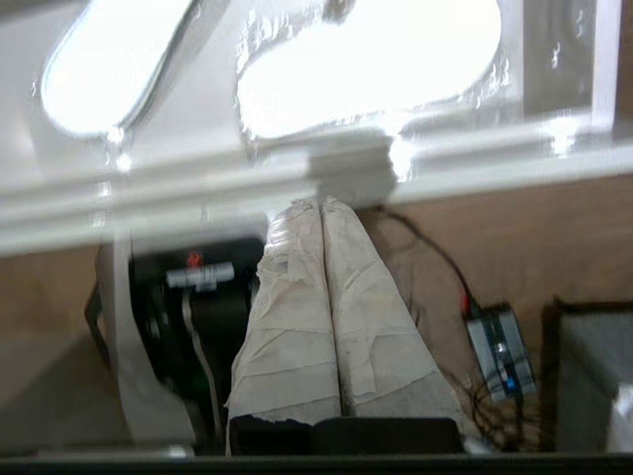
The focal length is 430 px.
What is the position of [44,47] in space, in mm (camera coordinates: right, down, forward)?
(-341, -239, 507)

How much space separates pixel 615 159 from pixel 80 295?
1.18m

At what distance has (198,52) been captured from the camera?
1.616 ft

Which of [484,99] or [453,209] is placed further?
[453,209]

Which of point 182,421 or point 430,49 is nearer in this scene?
point 430,49

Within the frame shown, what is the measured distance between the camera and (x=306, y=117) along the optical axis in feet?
1.56

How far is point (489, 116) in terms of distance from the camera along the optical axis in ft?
1.53

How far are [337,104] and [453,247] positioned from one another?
584 millimetres

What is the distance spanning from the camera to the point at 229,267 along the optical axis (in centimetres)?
75.2

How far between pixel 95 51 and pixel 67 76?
5.0 cm

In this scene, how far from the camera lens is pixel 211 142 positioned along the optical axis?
0.53 meters

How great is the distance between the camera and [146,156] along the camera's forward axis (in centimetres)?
54.4

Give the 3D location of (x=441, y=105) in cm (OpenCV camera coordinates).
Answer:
(12.8, -13.6, 45.2)

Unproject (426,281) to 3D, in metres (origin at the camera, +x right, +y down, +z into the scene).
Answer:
(0.245, 0.099, 0.986)

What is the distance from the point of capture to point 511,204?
0.91 metres

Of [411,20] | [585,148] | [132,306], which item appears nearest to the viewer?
[585,148]

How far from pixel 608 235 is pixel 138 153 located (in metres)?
0.92

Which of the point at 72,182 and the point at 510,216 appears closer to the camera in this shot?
the point at 72,182

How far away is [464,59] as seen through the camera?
429 mm

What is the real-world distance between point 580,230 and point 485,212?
19.1 cm

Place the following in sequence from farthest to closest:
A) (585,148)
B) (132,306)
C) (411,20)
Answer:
(132,306), (411,20), (585,148)

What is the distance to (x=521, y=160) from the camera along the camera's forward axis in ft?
1.00

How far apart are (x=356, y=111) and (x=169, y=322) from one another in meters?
0.57
